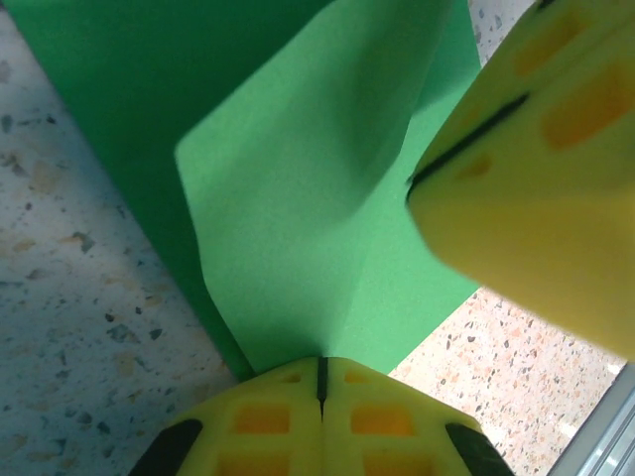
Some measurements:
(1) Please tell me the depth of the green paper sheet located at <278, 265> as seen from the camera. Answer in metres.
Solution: 0.083
